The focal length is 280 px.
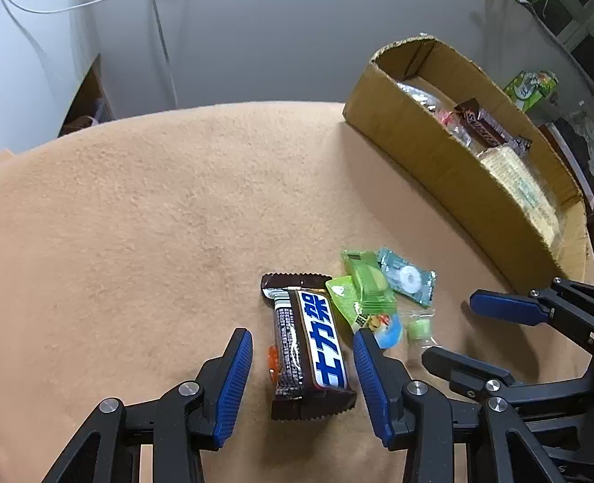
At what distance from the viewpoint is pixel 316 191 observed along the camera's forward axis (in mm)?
181

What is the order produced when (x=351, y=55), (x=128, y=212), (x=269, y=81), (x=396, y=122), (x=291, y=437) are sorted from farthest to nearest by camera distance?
1. (x=269, y=81)
2. (x=351, y=55)
3. (x=396, y=122)
4. (x=128, y=212)
5. (x=291, y=437)

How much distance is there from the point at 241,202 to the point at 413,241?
119mm

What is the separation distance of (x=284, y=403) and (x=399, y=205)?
153 millimetres

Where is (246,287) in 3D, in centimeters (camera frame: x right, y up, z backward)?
(-2.8, -2.5, -15.0)

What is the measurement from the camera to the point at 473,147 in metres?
0.239

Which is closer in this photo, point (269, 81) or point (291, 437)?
point (291, 437)

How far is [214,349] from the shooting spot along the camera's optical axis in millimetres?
134

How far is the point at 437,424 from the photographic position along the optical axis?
55 mm

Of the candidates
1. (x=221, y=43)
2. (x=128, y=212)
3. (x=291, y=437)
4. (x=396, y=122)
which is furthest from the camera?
(x=221, y=43)

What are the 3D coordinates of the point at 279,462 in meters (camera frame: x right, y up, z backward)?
(-0.010, -0.121, -0.117)

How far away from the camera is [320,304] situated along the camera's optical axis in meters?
0.134

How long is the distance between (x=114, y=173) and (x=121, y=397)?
0.141 meters

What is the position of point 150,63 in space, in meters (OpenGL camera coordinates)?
(-0.318, 0.394, -0.453)

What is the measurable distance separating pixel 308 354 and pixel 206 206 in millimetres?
104

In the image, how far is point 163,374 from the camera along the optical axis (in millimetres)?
123

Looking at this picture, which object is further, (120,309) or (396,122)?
(396,122)

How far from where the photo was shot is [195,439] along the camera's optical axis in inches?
2.35

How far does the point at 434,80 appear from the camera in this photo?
255 mm

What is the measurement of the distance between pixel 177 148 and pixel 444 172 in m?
0.185

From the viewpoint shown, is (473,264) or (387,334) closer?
(387,334)

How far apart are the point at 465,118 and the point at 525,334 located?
22.9 cm

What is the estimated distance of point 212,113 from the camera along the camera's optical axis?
0.188 m
